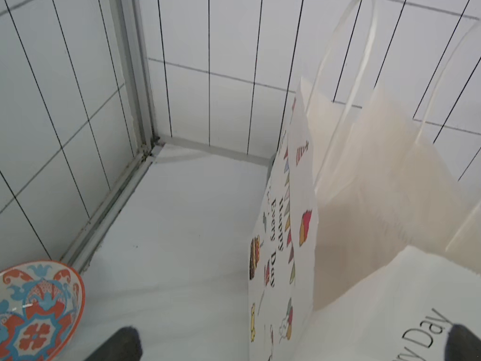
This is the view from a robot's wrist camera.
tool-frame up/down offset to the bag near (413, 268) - down 0.025 metres
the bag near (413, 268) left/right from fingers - right 0.064 metres
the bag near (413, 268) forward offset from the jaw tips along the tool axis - 0.052 metres
